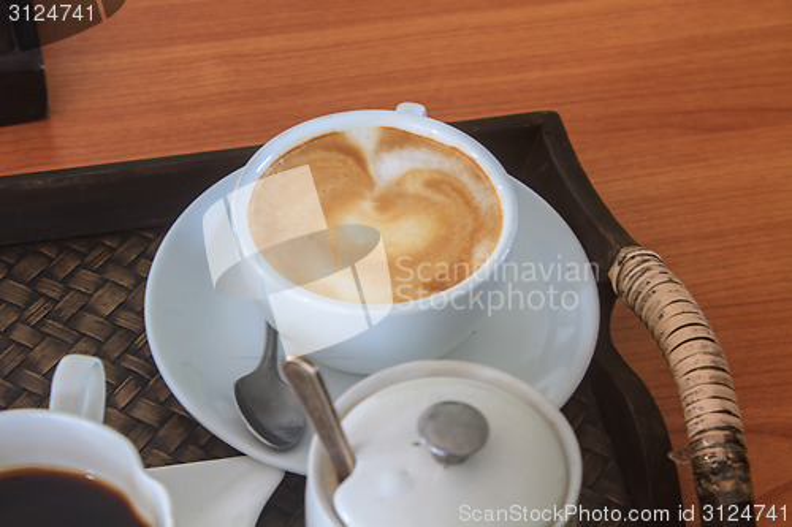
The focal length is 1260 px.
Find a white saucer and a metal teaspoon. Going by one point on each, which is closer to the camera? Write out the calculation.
White saucer: at (238, 328), depth ≈ 48.3 cm
Metal teaspoon: at (320, 412), depth ≈ 36.8 cm
Comparison: 36.8 < 48.3
Closer to the camera: metal teaspoon
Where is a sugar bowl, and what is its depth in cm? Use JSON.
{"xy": [449, 453], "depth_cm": 36.3}
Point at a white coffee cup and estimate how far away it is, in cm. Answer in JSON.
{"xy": [373, 322], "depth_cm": 43.7}
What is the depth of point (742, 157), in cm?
60.8
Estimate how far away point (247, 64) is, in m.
0.632
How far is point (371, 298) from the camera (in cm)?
44.8
